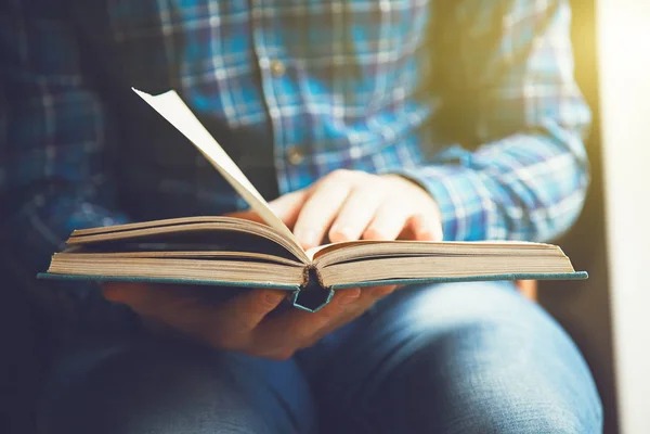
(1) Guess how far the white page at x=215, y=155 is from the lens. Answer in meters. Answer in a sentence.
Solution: The white page at x=215, y=155 lies at roughly 0.473 meters from the camera.
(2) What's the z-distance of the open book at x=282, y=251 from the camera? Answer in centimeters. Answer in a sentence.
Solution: The distance between the lens and the open book at x=282, y=251 is 47.6 centimeters.
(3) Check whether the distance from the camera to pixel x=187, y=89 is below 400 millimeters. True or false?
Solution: False.
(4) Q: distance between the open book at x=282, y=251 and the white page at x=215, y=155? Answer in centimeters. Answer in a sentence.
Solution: The open book at x=282, y=251 and the white page at x=215, y=155 are 6.0 centimeters apart.
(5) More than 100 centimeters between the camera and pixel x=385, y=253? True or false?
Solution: False.
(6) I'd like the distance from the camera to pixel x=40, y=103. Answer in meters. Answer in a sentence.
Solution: The estimated depth of pixel x=40, y=103 from the camera is 0.696 meters.
